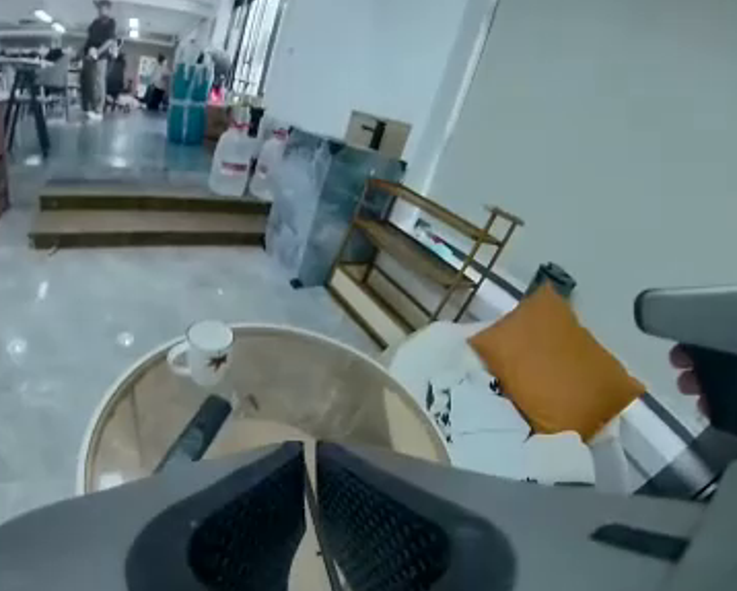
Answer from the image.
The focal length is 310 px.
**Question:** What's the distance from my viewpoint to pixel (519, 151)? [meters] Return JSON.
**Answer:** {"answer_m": 1.444}

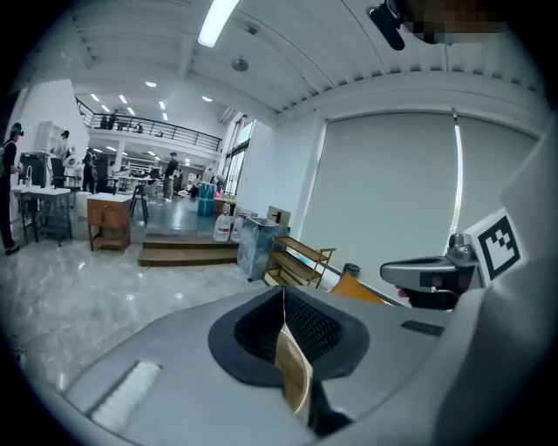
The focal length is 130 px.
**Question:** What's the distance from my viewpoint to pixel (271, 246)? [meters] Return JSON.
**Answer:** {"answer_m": 1.696}

